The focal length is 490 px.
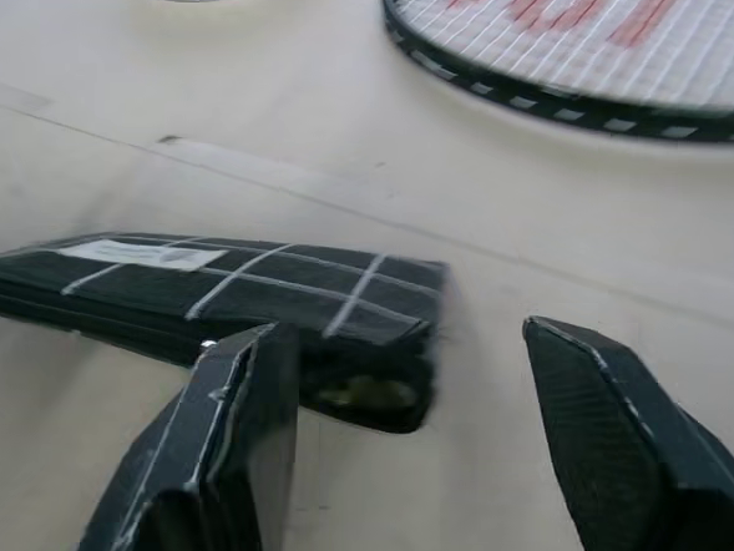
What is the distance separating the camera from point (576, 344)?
79mm

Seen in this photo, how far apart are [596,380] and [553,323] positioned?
0.85 inches

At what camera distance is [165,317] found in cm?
12.9

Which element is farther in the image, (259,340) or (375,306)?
(375,306)

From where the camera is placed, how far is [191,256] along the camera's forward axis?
0.549 feet

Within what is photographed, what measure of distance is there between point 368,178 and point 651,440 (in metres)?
0.196

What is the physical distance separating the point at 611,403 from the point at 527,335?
3.4 centimetres

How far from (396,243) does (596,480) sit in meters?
0.146

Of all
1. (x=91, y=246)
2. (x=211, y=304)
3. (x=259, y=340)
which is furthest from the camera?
(x=91, y=246)

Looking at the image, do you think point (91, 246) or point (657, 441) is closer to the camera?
point (657, 441)

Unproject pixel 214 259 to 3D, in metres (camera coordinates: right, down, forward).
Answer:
(-0.051, -0.005, 0.164)

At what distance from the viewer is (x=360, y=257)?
169 mm

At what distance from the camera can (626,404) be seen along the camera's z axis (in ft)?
0.214

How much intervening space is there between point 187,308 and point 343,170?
13.9cm

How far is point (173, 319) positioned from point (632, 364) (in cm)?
10.5

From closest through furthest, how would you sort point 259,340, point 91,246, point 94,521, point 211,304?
1. point 94,521
2. point 259,340
3. point 211,304
4. point 91,246

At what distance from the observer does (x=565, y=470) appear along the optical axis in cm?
8.3

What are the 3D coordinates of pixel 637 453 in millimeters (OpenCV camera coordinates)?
(34, 23, 62)

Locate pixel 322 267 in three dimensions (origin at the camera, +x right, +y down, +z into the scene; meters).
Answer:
(-0.015, -0.003, 0.158)

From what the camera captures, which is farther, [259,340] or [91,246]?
[91,246]

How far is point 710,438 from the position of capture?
0.203ft

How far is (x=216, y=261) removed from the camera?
0.162 meters

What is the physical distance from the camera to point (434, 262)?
19.6 cm
